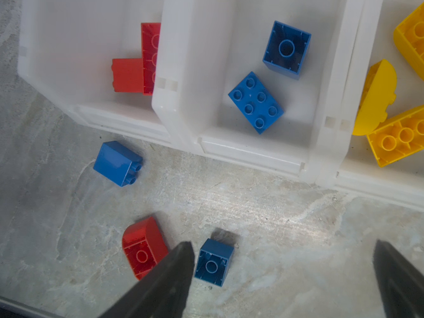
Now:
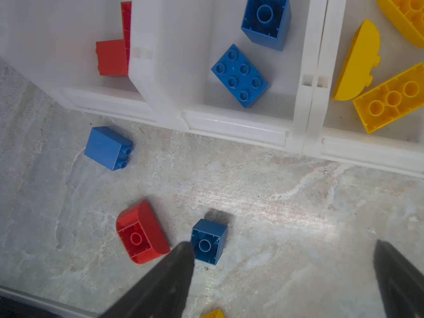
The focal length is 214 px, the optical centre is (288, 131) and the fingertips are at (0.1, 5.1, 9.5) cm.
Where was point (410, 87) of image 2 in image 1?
[422, 125]
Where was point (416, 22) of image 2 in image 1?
out of view
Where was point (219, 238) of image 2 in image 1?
[226, 260]
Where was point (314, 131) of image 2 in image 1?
[330, 166]
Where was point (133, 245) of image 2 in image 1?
[139, 262]
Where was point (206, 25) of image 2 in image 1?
[225, 51]
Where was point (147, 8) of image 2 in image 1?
[176, 39]
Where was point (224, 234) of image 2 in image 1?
[231, 255]
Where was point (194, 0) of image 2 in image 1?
[217, 30]
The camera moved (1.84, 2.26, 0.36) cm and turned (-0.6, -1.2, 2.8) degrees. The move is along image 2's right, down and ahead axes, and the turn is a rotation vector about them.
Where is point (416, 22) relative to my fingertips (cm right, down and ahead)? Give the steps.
Match in image 1: out of view, so can't triangulate
Depth by eye ≈ 18.2 cm
Right of the camera ≈ 10.9 cm
Down from the camera ≈ -8.7 cm
From the fingertips = (right, down, depth) - fingertips = (10.9, -8.7, 18.2) - (0.1, 5.1, 9.5) = (10.8, -13.8, 8.7) cm
Between the fingers? no
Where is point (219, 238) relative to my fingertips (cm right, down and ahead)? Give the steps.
Match in image 1: (226, 260)
Lens distortion: small, but non-square pixels can throw off triangulation
Depth by eye ≈ 22.7 cm
Right of the camera ≈ -7.4 cm
Down from the camera ≈ 10.6 cm
From the fingertips = (right, down, depth) - fingertips = (-7.4, 10.6, 22.7) - (0.1, 5.1, 9.5) = (-7.5, 5.5, 13.2) cm
Between the fingers? no
